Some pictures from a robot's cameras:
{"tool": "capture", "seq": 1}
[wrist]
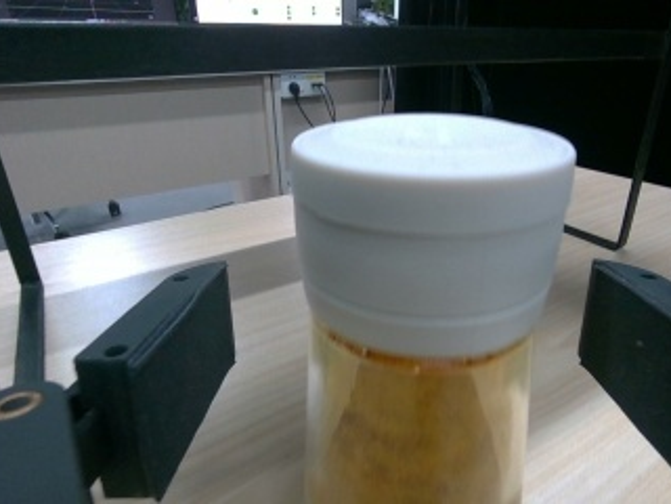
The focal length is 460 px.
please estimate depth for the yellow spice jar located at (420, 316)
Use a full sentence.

The picture puts the yellow spice jar located at (420, 316) at a depth of 8.2 centimeters.

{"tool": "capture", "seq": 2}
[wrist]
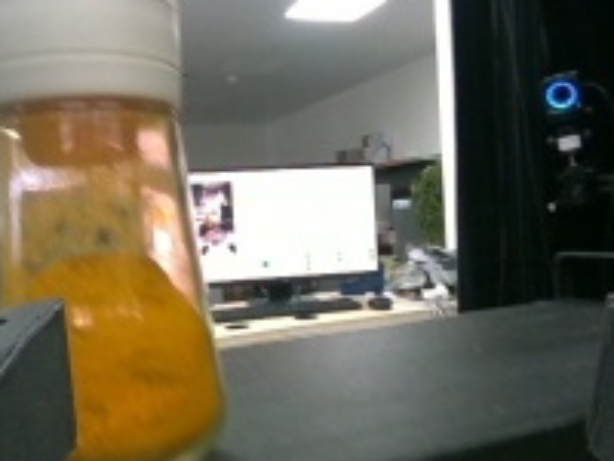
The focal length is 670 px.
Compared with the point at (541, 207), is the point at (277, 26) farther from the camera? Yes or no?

Yes.

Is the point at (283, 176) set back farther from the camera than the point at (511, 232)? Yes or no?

Yes.

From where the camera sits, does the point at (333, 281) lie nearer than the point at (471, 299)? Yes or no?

No.

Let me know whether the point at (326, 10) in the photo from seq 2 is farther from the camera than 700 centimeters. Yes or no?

No.

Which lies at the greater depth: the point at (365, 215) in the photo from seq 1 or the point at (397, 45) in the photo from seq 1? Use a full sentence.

Between the point at (365, 215) in the photo from seq 1 and the point at (397, 45) in the photo from seq 1, the greater distance from the camera belongs to the point at (397, 45) in the photo from seq 1.

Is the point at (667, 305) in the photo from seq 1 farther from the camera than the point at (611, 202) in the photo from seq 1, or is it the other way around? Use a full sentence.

Measured from the camera, the farther of the point at (667, 305) in the photo from seq 1 and the point at (611, 202) in the photo from seq 1 is the point at (611, 202) in the photo from seq 1.

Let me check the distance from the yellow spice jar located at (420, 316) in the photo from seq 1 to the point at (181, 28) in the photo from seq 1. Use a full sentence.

The yellow spice jar located at (420, 316) in the photo from seq 1 and the point at (181, 28) in the photo from seq 1 are 13.0 centimeters apart.

